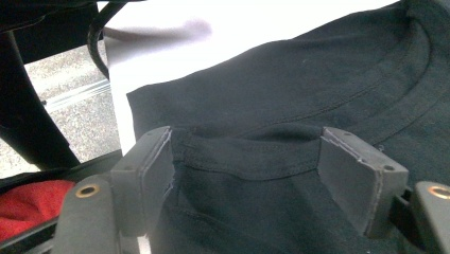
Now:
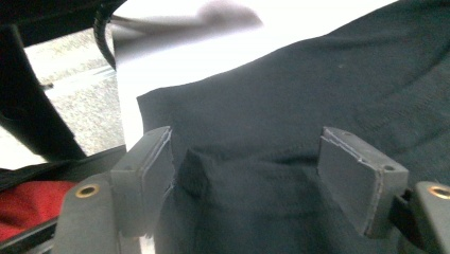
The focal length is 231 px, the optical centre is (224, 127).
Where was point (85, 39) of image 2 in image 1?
[77, 56]
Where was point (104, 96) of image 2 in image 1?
[97, 111]
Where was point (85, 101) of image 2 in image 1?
[78, 116]
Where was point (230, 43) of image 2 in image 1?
[209, 47]
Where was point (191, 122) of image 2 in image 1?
[175, 112]
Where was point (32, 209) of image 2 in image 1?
[31, 206]
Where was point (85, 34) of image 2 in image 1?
[77, 51]
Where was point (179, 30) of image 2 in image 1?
[164, 37]
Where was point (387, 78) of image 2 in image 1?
[343, 69]
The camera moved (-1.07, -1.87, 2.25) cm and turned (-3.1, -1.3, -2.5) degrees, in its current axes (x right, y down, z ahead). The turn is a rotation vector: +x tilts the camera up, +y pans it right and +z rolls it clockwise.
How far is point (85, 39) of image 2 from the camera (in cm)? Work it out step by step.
Match in image 1: (77, 56)
Lens distortion: small
Corrected for the turn = (77, 56) rotated by (3.1, 1.3, 2.5) degrees = (85, 37)
Shift in y = 37 - 39 = -2 px, too small to triangulate
Depth by eye ≈ 133.9 cm
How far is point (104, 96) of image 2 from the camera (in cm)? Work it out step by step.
Match in image 1: (97, 111)
Lens distortion: small
Corrected for the turn = (97, 111) rotated by (3.1, 1.3, 2.5) degrees = (104, 93)
Shift in y = 93 - 96 = -3 px, too small to triangulate
Depth by eye ≈ 109.9 cm
